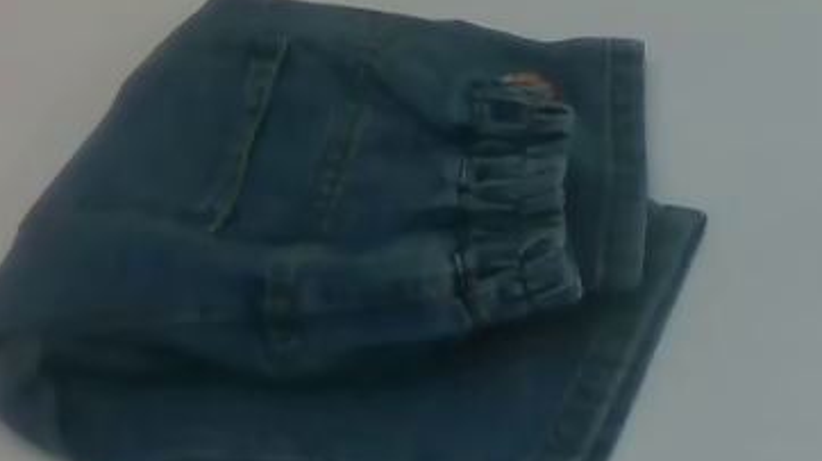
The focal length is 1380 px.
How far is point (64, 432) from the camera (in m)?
0.536
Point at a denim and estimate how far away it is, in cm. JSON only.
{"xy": [355, 250], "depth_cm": 54.6}
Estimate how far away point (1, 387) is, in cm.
54.7
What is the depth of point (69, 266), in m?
0.550
